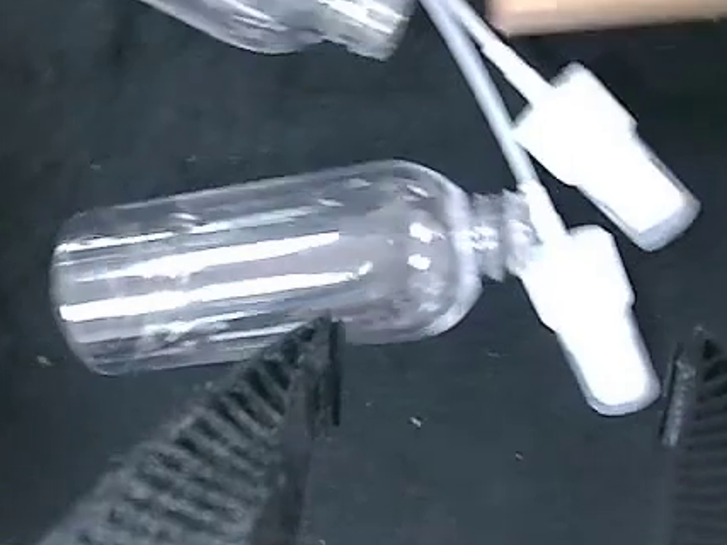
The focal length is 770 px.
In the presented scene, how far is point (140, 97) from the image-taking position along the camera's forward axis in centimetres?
20.2

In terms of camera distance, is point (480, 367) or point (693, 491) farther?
point (480, 367)

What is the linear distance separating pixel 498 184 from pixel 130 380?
4.61 inches

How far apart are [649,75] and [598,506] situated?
0.119 meters

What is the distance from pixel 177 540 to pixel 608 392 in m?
0.134

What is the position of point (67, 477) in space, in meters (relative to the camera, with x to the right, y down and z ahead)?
(-0.087, 0.060, 0.239)

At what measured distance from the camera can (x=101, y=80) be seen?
0.666 ft

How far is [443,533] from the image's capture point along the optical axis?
22.6 cm

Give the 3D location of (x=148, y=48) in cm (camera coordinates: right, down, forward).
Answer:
(-5.5, -5.7, 19.8)

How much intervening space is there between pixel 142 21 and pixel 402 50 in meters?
0.067

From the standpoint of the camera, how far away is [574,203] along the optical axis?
7.47 inches

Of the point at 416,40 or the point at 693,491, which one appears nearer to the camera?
the point at 693,491

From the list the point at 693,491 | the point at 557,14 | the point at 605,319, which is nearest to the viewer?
the point at 693,491

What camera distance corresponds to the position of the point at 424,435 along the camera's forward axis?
0.217 m

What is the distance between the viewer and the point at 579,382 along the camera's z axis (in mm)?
208

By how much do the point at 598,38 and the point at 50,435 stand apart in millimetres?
189

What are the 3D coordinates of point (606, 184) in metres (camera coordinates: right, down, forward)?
(0.058, -0.021, 0.179)

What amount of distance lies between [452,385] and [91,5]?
13.7cm

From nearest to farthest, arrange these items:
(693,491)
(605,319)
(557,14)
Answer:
(693,491) → (557,14) → (605,319)

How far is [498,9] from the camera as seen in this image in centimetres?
14.5

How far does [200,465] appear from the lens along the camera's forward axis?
3.87 inches

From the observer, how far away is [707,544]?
0.268ft
